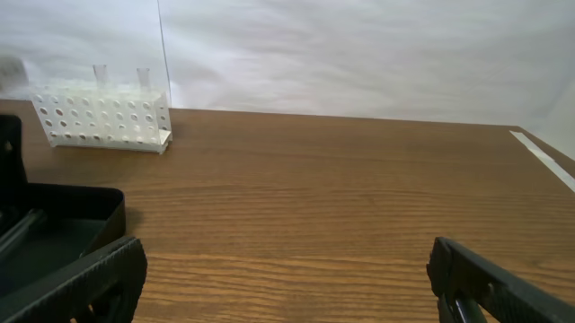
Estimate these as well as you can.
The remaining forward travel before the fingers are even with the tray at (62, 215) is 15.8 centimeters.
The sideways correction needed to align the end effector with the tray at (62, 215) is 26.6 centimeters to the left.
